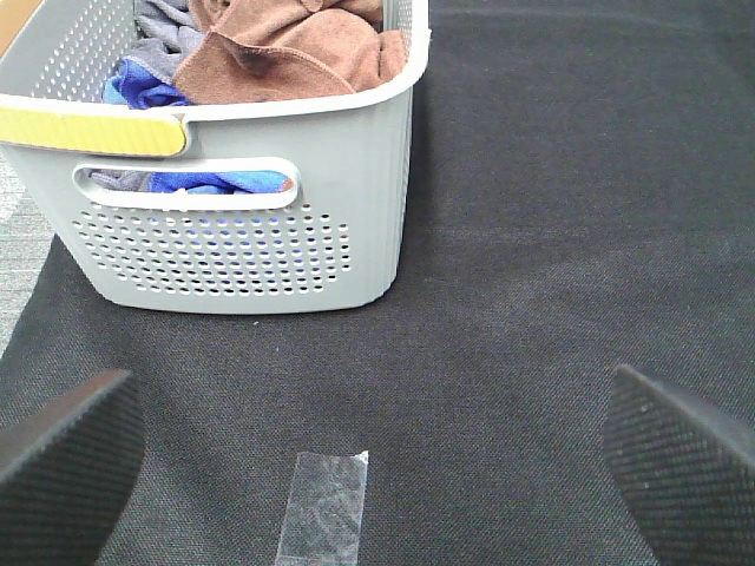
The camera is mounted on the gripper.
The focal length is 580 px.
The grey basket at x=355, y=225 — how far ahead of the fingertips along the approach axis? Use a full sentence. Moving straight along its axis, the tool tip reaches the level of the grey basket at x=355, y=225 after 24.4 centimeters.
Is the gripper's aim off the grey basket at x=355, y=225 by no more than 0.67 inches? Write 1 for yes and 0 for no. 0
